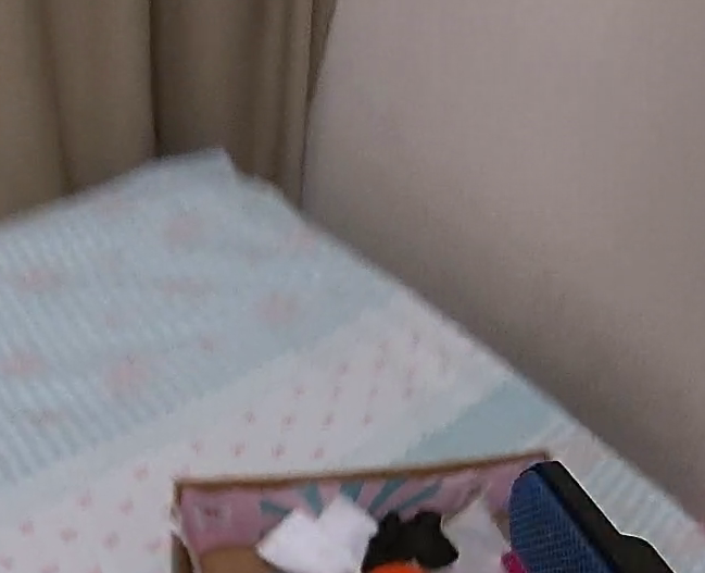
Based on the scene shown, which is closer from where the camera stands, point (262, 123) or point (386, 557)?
point (386, 557)

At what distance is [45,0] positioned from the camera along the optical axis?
2.448 feet

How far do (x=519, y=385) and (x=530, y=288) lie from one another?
0.135 meters

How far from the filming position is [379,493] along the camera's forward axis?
0.562m

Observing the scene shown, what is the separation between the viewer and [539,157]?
78.0cm

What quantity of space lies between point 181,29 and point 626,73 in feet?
2.089

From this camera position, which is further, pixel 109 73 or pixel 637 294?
pixel 109 73

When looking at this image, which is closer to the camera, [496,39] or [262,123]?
[496,39]

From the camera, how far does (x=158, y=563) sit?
55.6cm

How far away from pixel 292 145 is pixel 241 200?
0.601 feet

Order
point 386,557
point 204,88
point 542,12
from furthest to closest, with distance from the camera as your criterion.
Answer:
point 204,88 > point 542,12 > point 386,557

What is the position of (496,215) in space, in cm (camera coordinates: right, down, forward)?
(19.2, -9.2, 86.7)

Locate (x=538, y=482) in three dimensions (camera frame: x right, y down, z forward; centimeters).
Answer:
(3.3, 3.3, 11.1)

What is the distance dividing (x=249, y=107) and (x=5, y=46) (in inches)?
16.96

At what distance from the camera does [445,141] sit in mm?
880

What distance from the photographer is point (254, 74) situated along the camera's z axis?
1.037 meters

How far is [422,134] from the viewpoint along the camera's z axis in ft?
2.970

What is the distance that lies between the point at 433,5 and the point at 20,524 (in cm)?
75.8

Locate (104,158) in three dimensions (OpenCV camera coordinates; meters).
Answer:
(-0.378, -0.201, 0.973)

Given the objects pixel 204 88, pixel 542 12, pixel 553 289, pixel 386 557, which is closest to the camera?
pixel 386 557

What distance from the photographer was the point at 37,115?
835 mm

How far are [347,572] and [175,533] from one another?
144 mm

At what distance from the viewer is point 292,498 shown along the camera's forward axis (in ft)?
1.829
